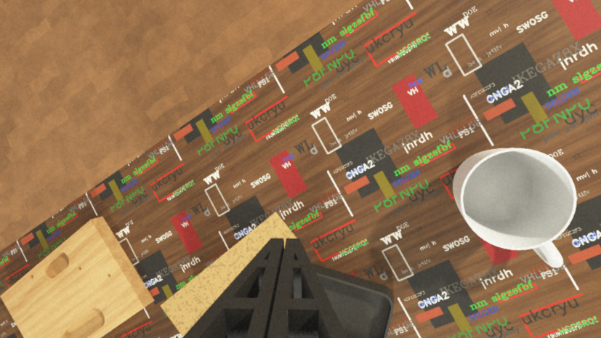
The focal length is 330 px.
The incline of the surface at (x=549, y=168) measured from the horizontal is 88 deg.
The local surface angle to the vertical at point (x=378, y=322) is 90 deg.
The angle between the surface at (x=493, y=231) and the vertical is 4 deg.
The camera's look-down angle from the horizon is 73 deg.
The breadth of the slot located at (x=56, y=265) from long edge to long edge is 2.2 centimetres.
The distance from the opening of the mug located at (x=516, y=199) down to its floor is 6.6 centimetres.
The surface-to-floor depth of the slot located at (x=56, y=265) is 1.1 centimetres.
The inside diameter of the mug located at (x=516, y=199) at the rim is 7.5 centimetres.
